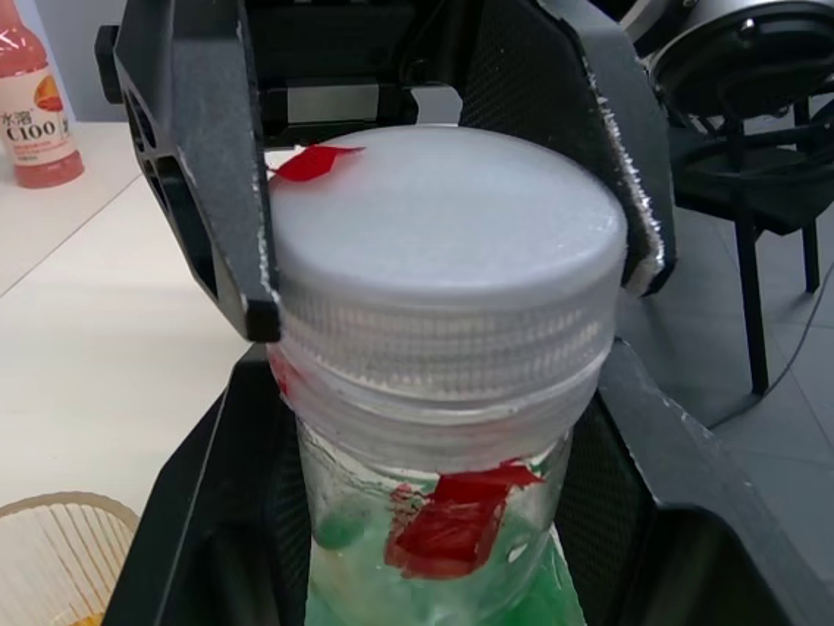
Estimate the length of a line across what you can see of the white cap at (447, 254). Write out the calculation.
Real size ≈ 3.7 cm
Opposite edges: (447, 127), (447, 463)
Apparent size = 463 - 127 = 336 px
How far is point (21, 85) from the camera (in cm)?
50.2
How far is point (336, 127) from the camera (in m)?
0.121
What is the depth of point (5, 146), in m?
0.522
